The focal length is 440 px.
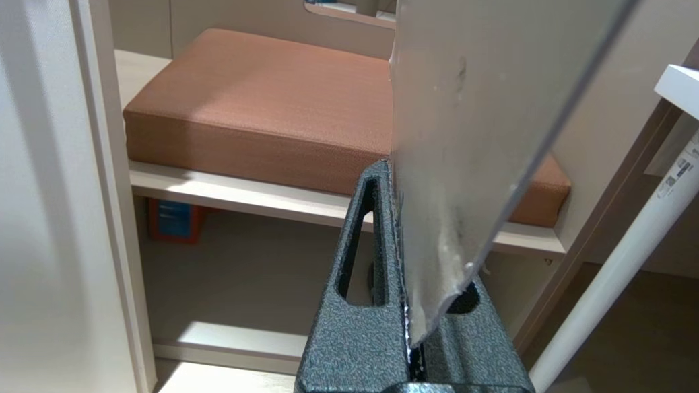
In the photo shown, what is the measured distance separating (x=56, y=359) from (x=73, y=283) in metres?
0.189

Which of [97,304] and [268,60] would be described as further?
[268,60]

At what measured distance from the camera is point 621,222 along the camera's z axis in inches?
25.04

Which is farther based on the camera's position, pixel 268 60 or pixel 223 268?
pixel 223 268

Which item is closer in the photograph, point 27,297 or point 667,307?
point 27,297

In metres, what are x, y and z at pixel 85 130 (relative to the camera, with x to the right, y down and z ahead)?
(-0.285, -0.071, 0.469)

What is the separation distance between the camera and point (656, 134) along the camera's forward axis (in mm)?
554

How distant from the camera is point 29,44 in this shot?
0.419 meters

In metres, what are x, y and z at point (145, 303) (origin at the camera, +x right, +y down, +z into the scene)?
(-0.317, 0.166, 0.673)

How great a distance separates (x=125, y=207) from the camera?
1.825 feet

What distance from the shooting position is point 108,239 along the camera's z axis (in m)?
0.553

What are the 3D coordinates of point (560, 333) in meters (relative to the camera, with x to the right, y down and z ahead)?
(0.341, 0.221, 0.694)

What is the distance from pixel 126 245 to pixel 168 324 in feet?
1.085

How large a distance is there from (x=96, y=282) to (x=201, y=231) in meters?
0.448

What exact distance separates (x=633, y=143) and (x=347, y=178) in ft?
1.281

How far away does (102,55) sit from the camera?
1.459 feet

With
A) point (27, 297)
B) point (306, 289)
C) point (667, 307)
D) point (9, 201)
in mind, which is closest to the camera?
point (9, 201)

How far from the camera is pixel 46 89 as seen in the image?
0.444 meters

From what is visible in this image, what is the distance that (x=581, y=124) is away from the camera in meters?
0.683

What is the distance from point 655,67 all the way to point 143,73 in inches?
36.06

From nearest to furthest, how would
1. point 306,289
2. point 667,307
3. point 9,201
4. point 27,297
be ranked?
point 9,201
point 27,297
point 306,289
point 667,307

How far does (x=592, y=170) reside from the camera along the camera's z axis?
0.642 m

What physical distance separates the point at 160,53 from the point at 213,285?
1.800ft
